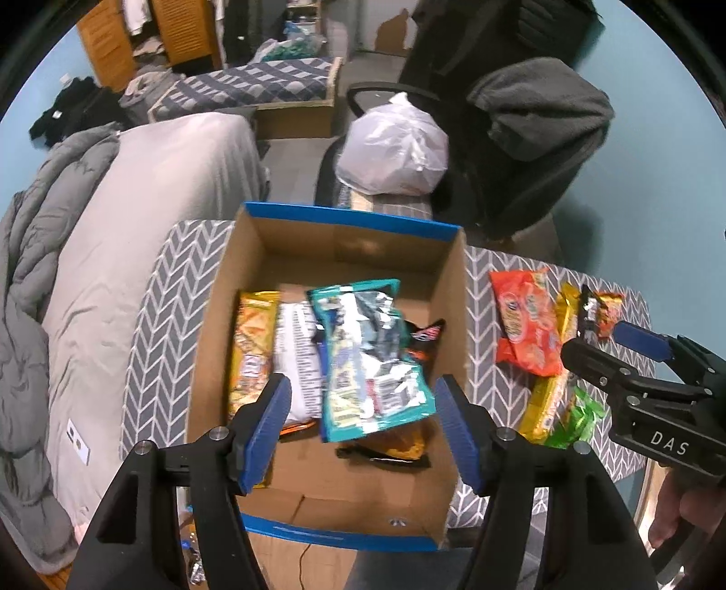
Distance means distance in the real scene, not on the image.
(1) Measure the spot at <474, 352> to the spot at <195, 243>, straight line. Tell me briefly.
Solution: About 41.9 cm.
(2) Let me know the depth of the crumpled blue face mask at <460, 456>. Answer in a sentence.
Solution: I don't see a crumpled blue face mask.
(3) Find a grey garment and give the pixel.
Solution: <540, 118>
(4) Along the viewing direction, how far away is the crumpled teal packet? Tell me briefly.
Solution: About 22.6 cm.
(5) Locate a white plastic bag and estimate the distance from the camera (centimeters).
Solution: <395, 154>, 53.0 cm
